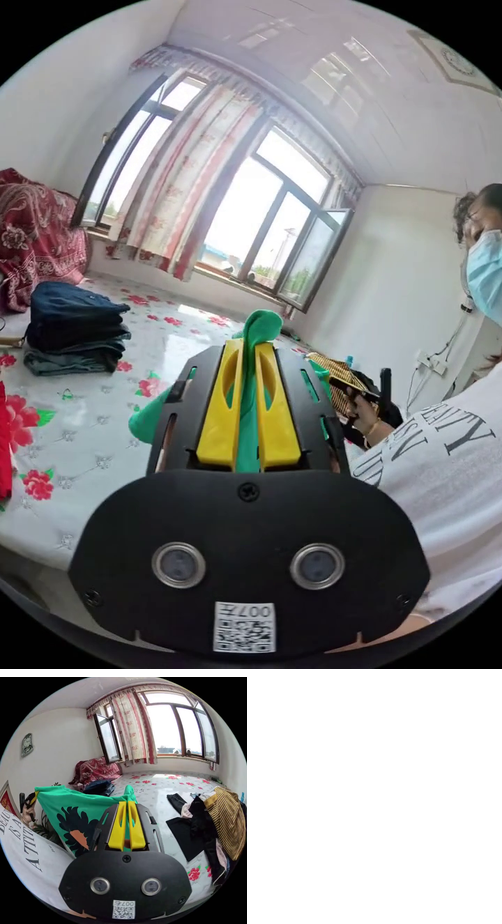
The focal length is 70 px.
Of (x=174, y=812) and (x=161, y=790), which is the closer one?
(x=174, y=812)

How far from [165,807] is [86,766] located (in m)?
1.755

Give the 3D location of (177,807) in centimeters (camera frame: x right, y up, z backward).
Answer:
(53.0, -3.4, -61.5)

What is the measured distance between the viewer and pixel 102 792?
1016 mm

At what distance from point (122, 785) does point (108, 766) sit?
87.5 cm

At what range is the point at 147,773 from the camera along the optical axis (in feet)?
5.936

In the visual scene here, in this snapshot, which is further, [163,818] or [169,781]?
[169,781]

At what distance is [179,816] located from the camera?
0.529 meters

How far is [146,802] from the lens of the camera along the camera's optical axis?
829 millimetres

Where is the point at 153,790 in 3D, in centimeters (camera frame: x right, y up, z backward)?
(44.1, 19.9, -101.8)

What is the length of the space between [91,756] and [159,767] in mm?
2020

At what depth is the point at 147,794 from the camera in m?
0.967

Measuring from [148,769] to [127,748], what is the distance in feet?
2.719

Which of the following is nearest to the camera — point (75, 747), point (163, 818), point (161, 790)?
point (163, 818)

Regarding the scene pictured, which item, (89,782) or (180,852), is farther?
(89,782)

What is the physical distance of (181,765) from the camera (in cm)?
130.8

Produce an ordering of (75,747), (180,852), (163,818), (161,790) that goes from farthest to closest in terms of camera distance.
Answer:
(75,747) → (161,790) → (163,818) → (180,852)

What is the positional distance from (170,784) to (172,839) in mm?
1018

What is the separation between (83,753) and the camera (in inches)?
64.06

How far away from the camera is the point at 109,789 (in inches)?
40.25

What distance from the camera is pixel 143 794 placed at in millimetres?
991

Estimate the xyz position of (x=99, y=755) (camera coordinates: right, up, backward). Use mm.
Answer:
(-842, 1631, -2057)

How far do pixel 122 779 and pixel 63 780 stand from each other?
1517 mm
